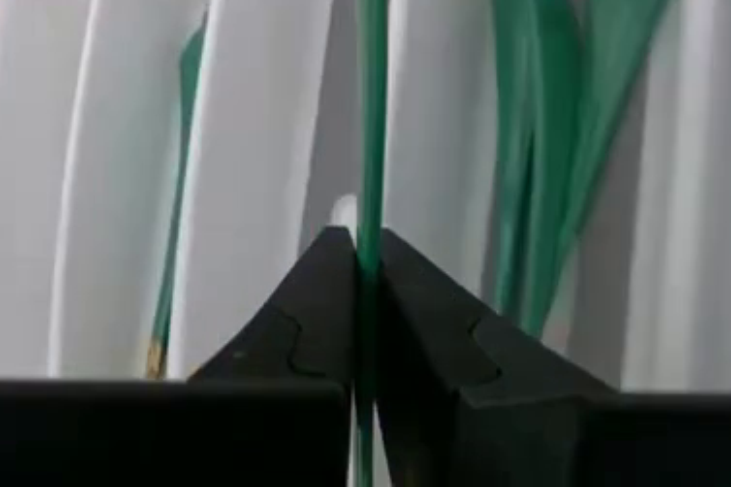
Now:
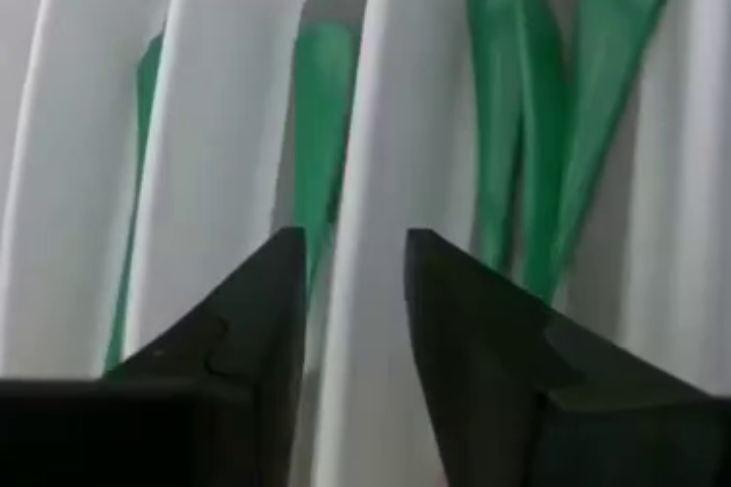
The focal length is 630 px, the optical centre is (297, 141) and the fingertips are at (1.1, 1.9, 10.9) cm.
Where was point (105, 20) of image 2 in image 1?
[149, 17]
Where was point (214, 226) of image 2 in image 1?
[252, 223]
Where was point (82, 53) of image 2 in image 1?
[129, 49]
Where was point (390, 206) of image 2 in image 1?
[412, 196]
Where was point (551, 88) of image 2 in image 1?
[568, 75]
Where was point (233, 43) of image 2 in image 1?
[268, 38]
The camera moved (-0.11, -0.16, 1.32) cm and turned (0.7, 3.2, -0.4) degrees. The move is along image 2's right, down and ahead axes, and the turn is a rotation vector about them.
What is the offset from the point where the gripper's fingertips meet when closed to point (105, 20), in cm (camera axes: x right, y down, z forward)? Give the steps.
Match in image 1: (149, 17)
Lens distortion: small
Corrected for the turn = (149, 17) rotated by (-0.7, -3.2, 0.4) degrees = (113, 22)
Parallax in x = 113 - 105 = 8 px, too small to triangulate
Estimated depth: about 21.4 cm
Right of the camera = (x - centre x) * depth / focal length = (105 - 297) * 21.4 / 630 = -6.5 cm
Down from the camera = (y - centre y) * depth / focal length = (20 - 141) * 21.4 / 630 = -4.1 cm
Offset = (right, down, depth) - fingertips = (-6.5, -4.1, 21.4) - (1.1, 1.9, 10.9) = (-7.6, -6.0, 10.5) cm
Between the fingers? no
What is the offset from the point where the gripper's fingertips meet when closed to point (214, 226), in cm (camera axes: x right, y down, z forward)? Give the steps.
Match in image 1: (252, 223)
Lens distortion: too large to triangulate
Estimated depth: about 17.8 cm
Right of the camera = (x - centre x) * depth / focal length = (214 - 297) * 17.8 / 630 = -2.3 cm
Down from the camera = (y - centre y) * depth / focal length = (226 - 141) * 17.8 / 630 = 2.4 cm
Offset = (right, down, depth) - fingertips = (-2.3, 2.4, 17.8) - (1.1, 1.9, 10.9) = (-3.4, 0.5, 6.9) cm
Between the fingers? no
